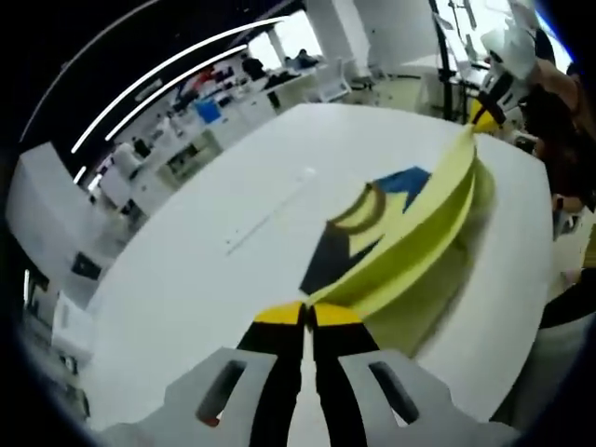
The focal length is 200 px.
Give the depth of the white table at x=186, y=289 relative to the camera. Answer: ~37.1 cm
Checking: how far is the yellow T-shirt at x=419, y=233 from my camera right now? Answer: ~13.3 cm
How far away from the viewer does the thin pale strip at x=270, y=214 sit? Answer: ~43.4 cm
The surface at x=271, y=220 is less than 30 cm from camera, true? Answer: nope
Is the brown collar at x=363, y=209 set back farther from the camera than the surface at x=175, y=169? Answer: nope
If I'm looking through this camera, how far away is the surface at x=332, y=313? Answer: ~9.4 cm
